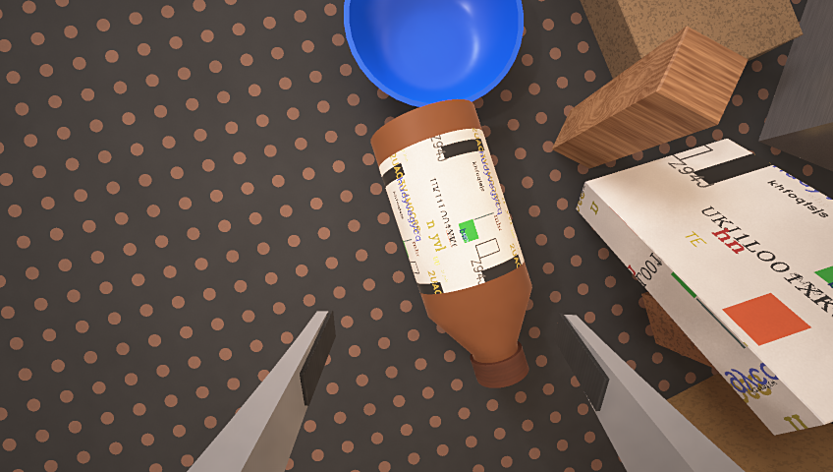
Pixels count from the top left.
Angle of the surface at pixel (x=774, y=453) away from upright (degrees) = 0
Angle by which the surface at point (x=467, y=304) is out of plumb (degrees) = 68
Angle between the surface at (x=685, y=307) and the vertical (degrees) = 0
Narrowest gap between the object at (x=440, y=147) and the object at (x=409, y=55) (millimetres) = 5
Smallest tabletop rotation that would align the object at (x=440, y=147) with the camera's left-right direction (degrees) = 72
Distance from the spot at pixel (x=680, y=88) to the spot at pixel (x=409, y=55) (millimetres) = 145
